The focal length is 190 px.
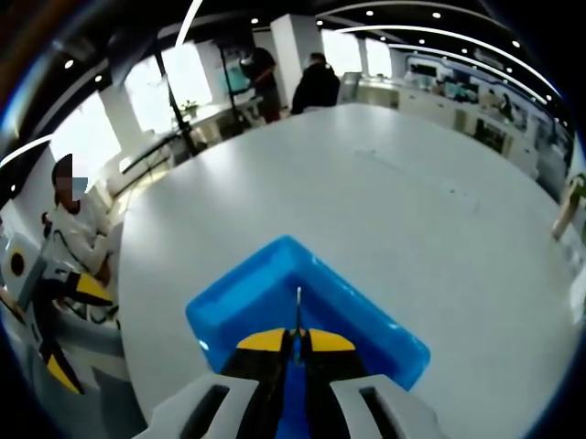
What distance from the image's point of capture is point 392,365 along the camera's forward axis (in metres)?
0.13

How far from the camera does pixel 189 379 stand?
5.64 inches

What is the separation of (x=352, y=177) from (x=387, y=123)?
0.44 meters

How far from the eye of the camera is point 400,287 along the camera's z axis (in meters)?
0.19

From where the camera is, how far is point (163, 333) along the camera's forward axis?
18.2 cm

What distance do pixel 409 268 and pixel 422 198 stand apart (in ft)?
0.49

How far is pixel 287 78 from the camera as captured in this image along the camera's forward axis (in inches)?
114.06

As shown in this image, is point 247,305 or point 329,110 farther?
point 329,110

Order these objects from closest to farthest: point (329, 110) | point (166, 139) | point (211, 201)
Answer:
point (211, 201) → point (166, 139) → point (329, 110)

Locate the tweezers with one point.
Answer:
(298, 316)

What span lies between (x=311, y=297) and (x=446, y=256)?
184 mm

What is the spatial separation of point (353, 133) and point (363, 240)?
0.42 meters

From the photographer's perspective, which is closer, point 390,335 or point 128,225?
point 390,335

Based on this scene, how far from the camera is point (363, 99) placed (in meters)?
2.47

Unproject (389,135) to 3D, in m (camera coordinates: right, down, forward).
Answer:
(0.283, -0.300, 0.478)

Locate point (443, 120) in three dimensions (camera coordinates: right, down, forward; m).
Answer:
(1.657, -1.291, 1.399)

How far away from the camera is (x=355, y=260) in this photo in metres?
0.22

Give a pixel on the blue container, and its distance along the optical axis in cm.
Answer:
[240,300], 18.5 cm

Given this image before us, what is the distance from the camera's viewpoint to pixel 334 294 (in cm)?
16.4
